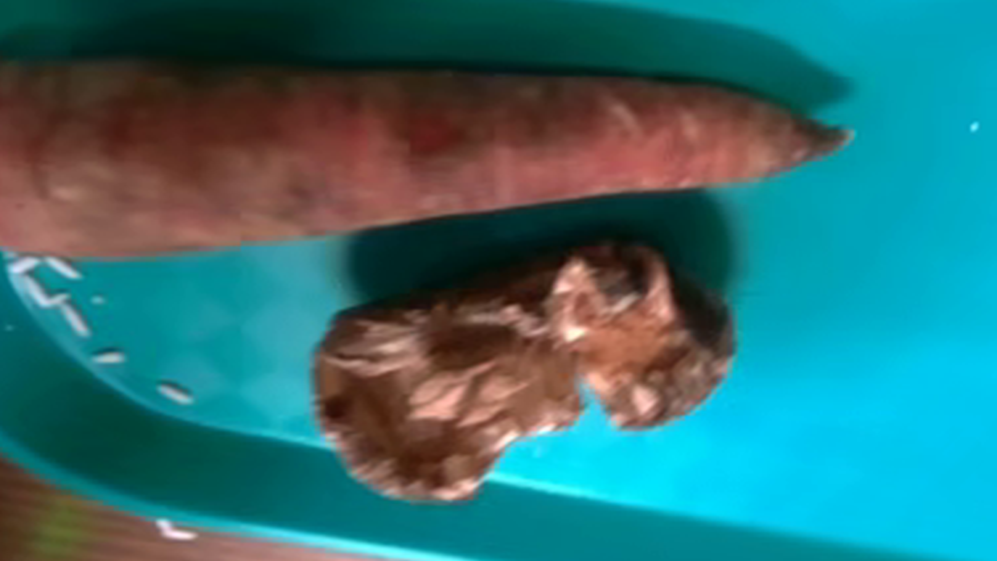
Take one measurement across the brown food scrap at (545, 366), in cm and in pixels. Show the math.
Actual span ~ 6.7 cm
Edges: (324, 426), (727, 318)
Span in pixels = sqrt((727 - 324)**2 + (426 - 318)**2) = 417 px
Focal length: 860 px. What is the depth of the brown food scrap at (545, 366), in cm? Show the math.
Depth = focal length * actual span / span in pixels = 860 * 6.7 / 417 = 13.8 cm
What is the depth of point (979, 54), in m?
0.122
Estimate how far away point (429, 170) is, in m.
0.113
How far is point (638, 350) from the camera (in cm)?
14.0
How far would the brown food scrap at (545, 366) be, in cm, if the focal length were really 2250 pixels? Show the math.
Depth = focal length * actual span / span in pixels = 2250 * 6.7 / 417 = 36.2 cm
